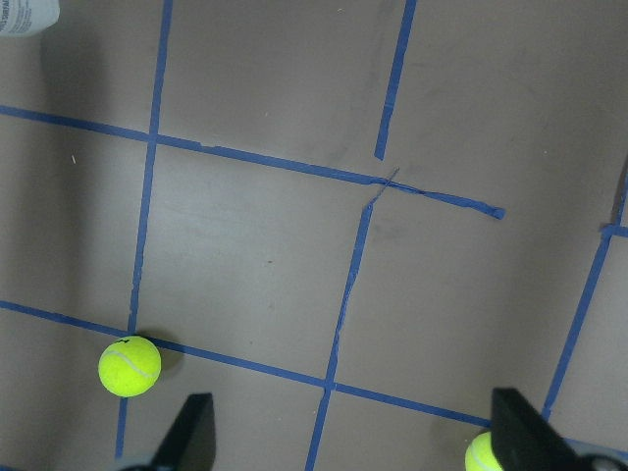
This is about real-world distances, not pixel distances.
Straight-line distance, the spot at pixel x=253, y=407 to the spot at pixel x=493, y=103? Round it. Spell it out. forty-two centimetres
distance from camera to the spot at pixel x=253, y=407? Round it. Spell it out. fifty-two centimetres
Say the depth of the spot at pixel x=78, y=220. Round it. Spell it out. fifty-two centimetres
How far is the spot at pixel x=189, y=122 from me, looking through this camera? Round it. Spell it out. forty-eight centimetres
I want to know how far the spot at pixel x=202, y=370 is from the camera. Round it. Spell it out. fifty-three centimetres
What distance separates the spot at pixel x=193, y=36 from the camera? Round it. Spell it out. forty-seven centimetres
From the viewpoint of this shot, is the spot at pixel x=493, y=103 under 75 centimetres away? yes
